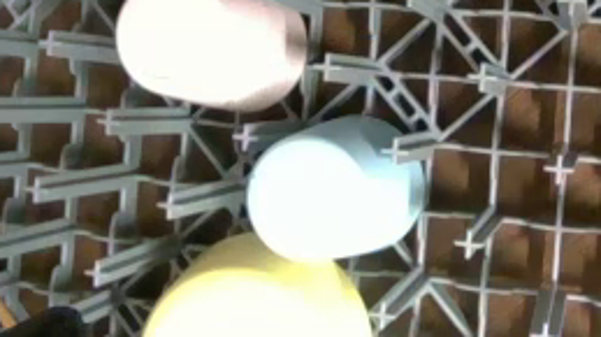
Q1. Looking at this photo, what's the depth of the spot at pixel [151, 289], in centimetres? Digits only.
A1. 49.1

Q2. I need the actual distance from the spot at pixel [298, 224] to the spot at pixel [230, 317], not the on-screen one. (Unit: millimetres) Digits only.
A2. 63

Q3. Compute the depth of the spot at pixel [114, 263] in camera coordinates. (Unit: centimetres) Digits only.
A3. 49.1

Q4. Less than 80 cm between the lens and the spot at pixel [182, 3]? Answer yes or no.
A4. yes

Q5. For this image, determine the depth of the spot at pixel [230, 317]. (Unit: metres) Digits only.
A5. 0.383

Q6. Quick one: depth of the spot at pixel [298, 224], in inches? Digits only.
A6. 13.8

